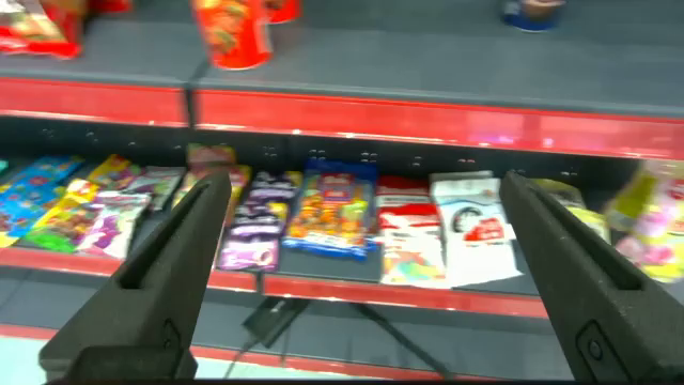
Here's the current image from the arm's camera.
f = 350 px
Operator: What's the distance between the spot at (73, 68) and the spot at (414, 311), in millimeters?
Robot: Approx. 949 millimeters.
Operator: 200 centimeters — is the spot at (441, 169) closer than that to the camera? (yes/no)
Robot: Yes.
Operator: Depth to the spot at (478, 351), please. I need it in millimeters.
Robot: Approx. 975 millimeters.
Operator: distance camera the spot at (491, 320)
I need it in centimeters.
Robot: Approx. 101.9 centimeters.
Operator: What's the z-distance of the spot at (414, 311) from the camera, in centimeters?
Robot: Approx. 103.0 centimeters.
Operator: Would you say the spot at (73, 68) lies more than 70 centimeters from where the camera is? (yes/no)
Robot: No.
